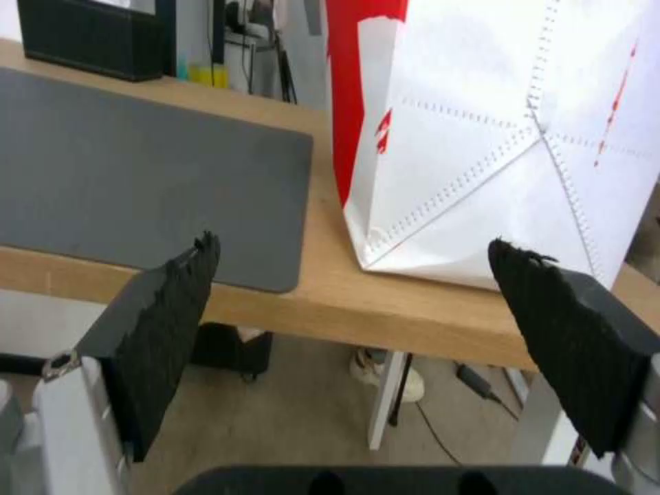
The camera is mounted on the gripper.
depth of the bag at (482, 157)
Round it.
9 inches
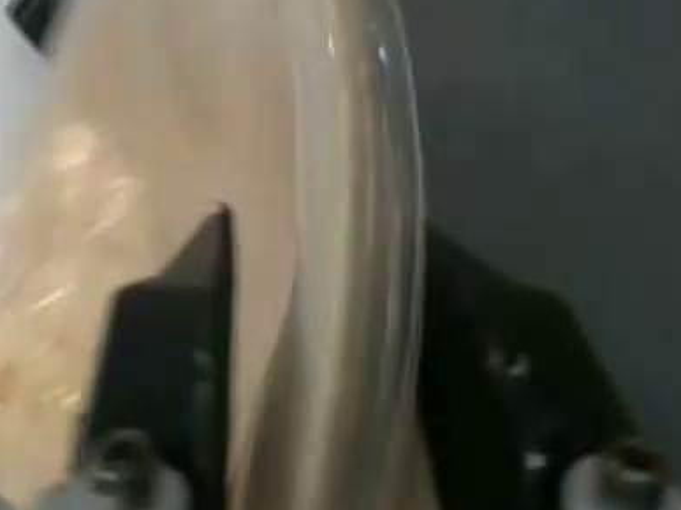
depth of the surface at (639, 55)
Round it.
8 inches
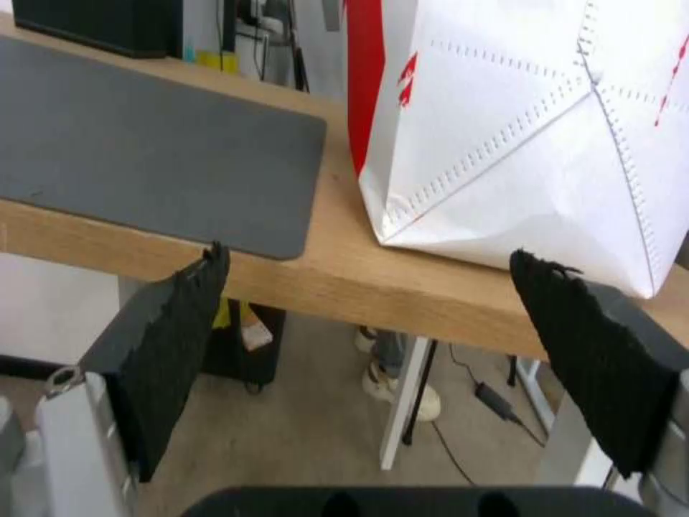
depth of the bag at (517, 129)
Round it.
8 inches
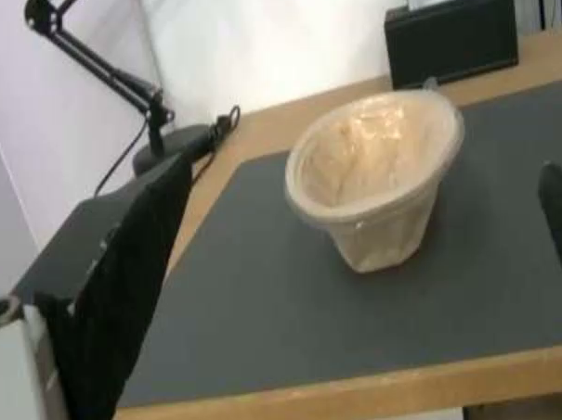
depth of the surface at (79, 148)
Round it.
42 inches
